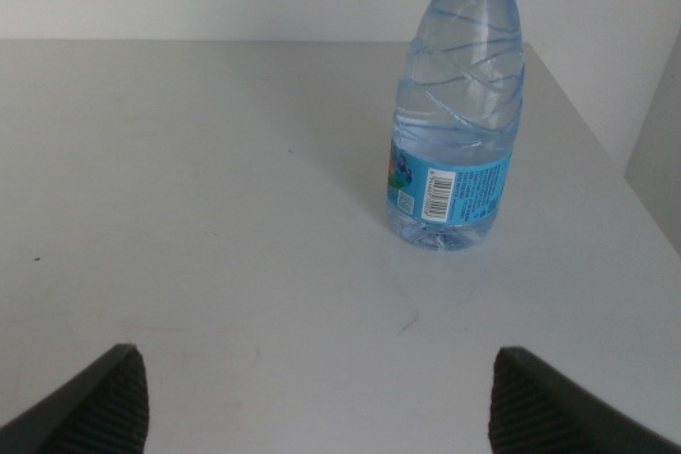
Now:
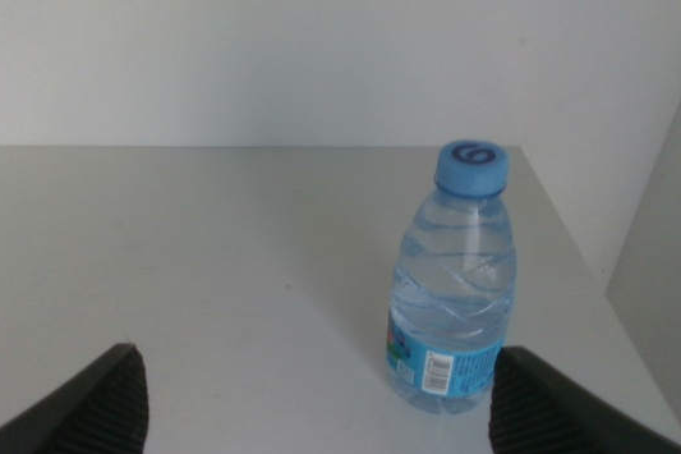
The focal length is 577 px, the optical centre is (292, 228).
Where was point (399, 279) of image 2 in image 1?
[403, 92]
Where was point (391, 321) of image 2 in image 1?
[393, 147]
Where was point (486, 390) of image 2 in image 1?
[487, 224]
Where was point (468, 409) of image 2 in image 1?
[467, 246]
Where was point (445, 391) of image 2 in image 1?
[445, 218]
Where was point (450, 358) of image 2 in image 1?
[452, 175]
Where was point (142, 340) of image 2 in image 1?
[137, 189]
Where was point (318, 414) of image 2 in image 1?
[315, 251]
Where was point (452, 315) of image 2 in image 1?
[457, 121]
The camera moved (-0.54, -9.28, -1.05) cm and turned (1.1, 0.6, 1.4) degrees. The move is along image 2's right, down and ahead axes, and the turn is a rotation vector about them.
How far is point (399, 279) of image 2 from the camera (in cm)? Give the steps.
Same point in image 1: (403, 92)
Lens distortion: small
With the camera's turn undone = (403, 92) rotated by (-1.1, -0.6, -1.4) degrees = (393, 101)
Shift in y = 101 − 279 = -178 px
Pixels from centre = 101 − 228 = -127 px
Depth = (focal length × move down − pixels from centre × move ahead) / shift = (577 × (-9.28) − (-127) × (-1.05)) / (-178) = (-5354.56 − 133.35) / (-178) = -5487.91 / (-178) = 30.8 cm
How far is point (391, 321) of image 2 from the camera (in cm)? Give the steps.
Same point in image 1: (393, 147)
Lens distortion: small
With the camera's turn undone = (393, 147) rotated by (-1.1, -0.6, -1.4) degrees = (385, 156)
Shift in y = 156 − 321 = -165 px
Pixels from centre = 156 − 228 = -72 px
Depth = (focal length × move down − pixels from centre × move ahead) / shift = (577 × (-9.28) − (-72) × (-1.05)) / (-165) = (-5354.56 − 75.6) / (-165) = -5430.16 / (-165) = 32.9 cm
